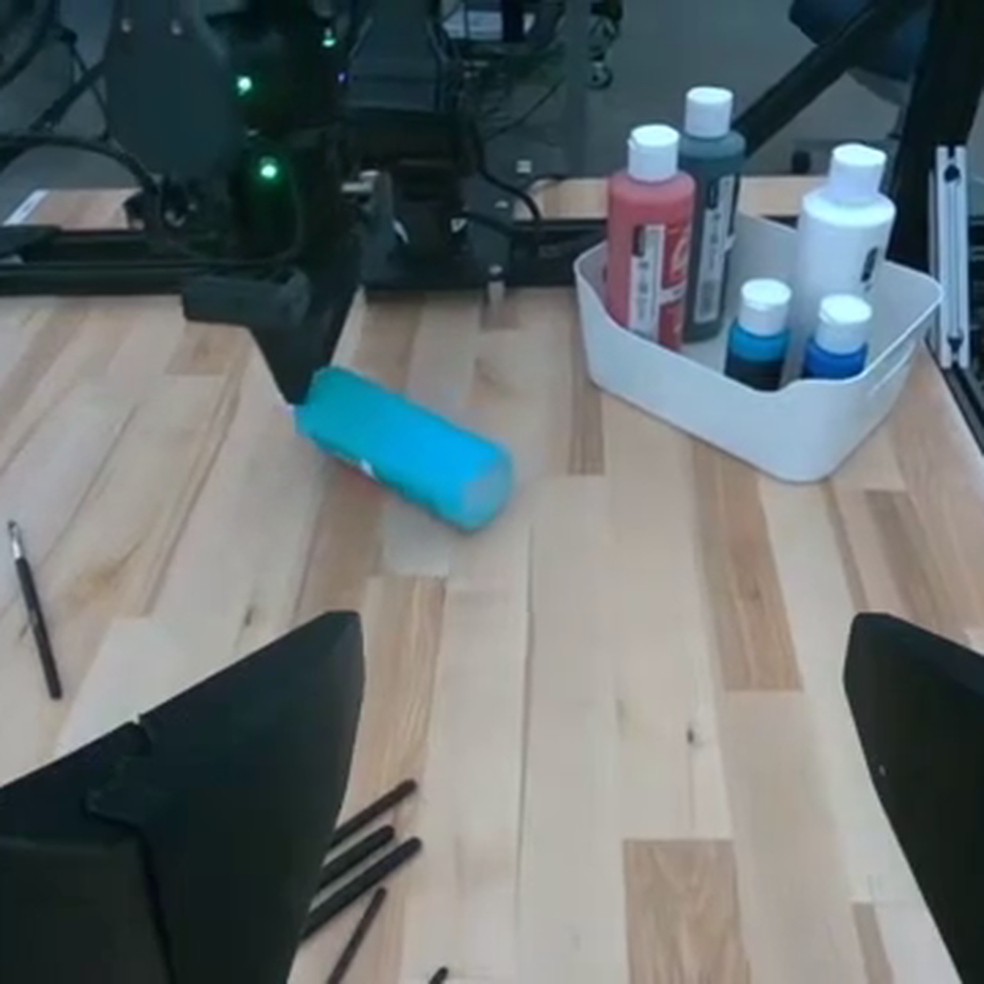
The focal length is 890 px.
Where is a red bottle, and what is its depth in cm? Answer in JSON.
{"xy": [651, 192], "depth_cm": 49.6}
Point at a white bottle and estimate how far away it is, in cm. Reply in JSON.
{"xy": [840, 233], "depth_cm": 46.9}
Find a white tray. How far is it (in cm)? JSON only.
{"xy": [791, 427], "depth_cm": 49.7}
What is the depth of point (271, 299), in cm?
42.2
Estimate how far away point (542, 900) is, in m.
0.356
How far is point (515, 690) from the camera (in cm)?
42.9
